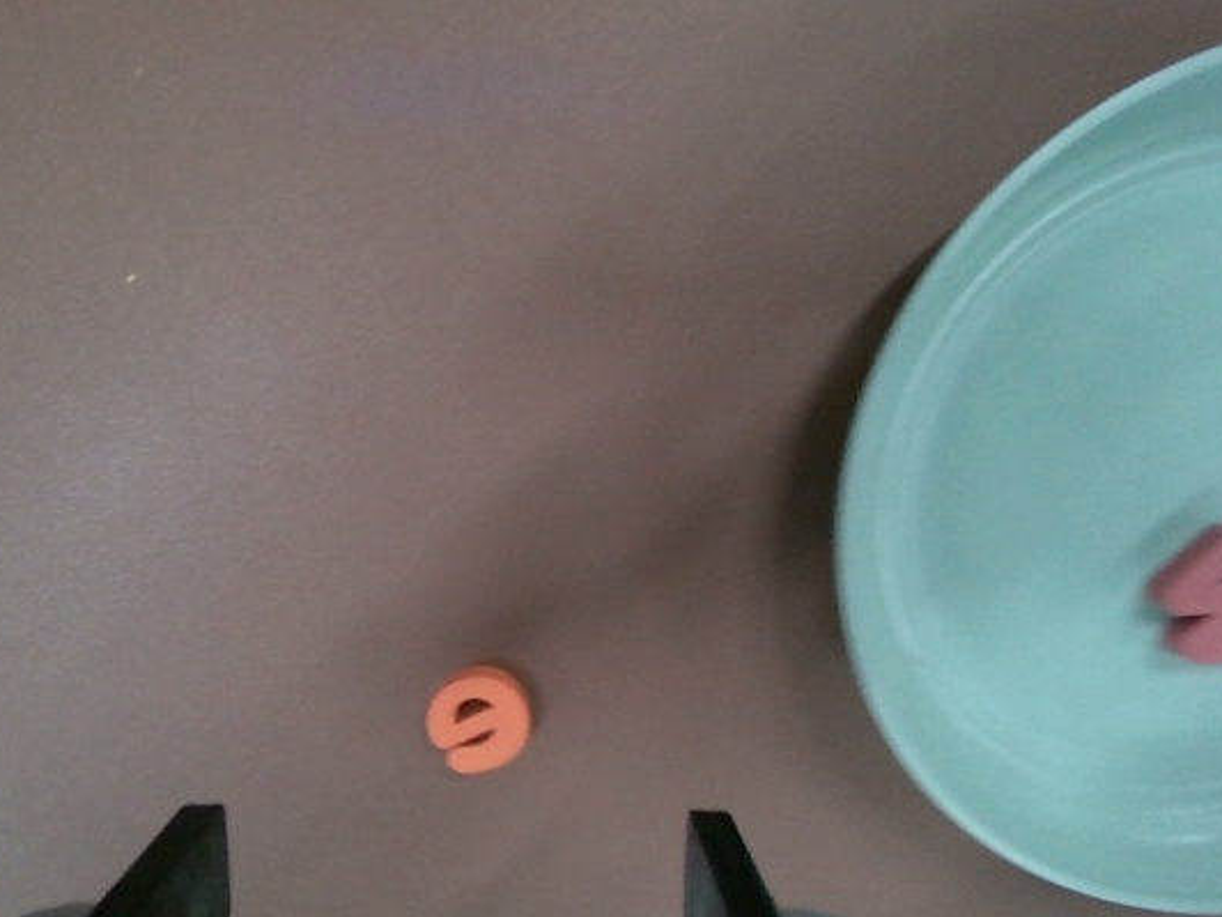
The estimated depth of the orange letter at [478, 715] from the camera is 8.8 in.
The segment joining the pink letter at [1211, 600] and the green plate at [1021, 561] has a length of 1.8 in.
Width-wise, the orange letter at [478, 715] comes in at 1.1 in.
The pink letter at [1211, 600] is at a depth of 8.4 in.
